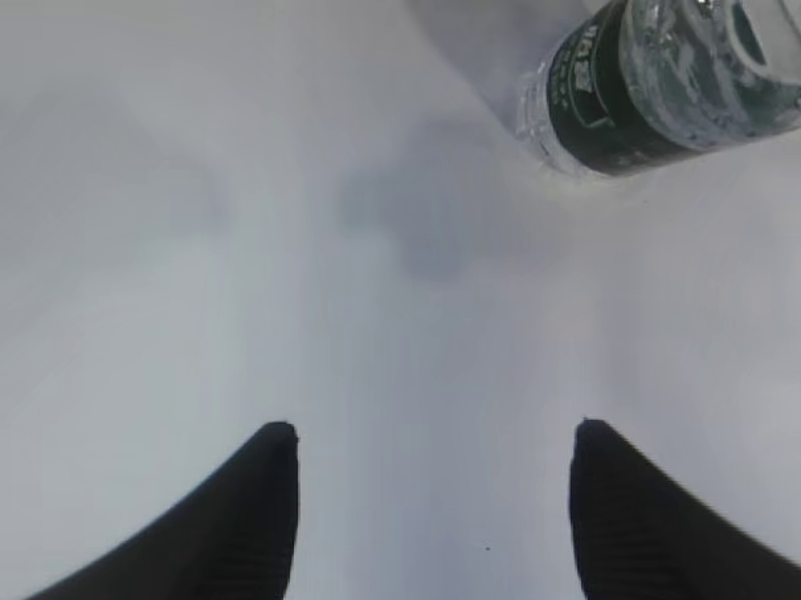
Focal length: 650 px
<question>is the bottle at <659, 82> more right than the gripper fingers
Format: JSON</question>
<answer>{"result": true}</answer>
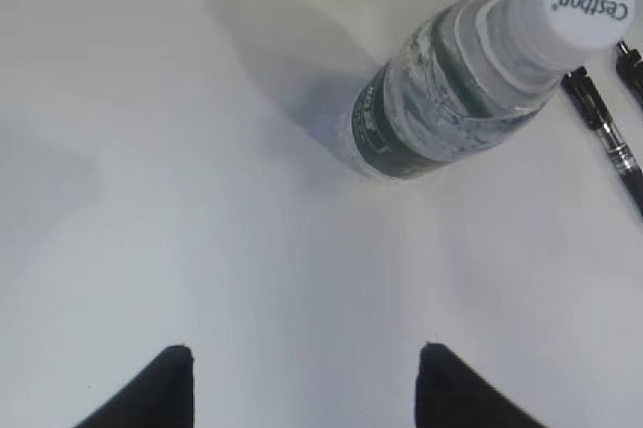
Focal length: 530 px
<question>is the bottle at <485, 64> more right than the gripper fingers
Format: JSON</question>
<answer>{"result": true}</answer>
